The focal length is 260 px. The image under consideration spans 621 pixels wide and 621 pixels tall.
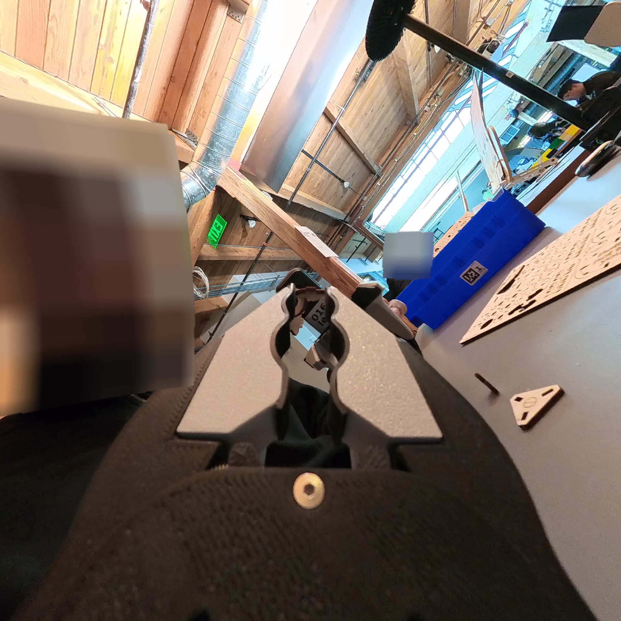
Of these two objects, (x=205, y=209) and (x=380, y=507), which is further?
(x=205, y=209)

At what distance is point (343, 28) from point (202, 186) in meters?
1.709

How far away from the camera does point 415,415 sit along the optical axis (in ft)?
0.223

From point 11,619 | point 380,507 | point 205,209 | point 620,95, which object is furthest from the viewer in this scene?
point 205,209

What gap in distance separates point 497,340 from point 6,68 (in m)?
2.546

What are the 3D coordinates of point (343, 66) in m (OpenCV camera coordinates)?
(0.278, -2.066, 2.203)

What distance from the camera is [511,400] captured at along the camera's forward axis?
0.160 meters

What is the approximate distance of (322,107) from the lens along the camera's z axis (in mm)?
2360

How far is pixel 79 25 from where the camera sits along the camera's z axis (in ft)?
5.514

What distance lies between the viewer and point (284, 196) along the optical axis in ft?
13.111

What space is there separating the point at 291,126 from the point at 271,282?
287.0 centimetres

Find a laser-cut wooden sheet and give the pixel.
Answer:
[554,255]

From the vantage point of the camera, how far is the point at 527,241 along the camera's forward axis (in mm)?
471

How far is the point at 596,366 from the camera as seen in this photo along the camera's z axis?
13.1 cm

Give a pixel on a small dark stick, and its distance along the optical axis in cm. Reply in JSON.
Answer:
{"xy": [486, 383], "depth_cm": 18.7}

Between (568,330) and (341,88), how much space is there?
15.205ft

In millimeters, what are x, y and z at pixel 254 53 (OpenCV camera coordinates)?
(-395, -1794, 1822)

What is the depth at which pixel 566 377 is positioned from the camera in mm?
141

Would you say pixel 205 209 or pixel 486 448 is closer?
pixel 486 448
